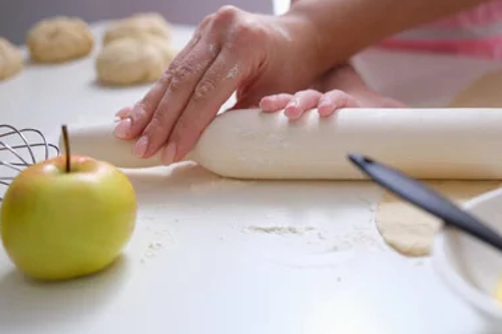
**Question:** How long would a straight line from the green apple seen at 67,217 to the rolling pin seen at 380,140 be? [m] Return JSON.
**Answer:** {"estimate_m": 0.202}

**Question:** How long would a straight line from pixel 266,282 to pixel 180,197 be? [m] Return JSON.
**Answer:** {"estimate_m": 0.128}

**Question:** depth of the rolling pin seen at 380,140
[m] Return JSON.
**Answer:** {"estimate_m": 0.723}

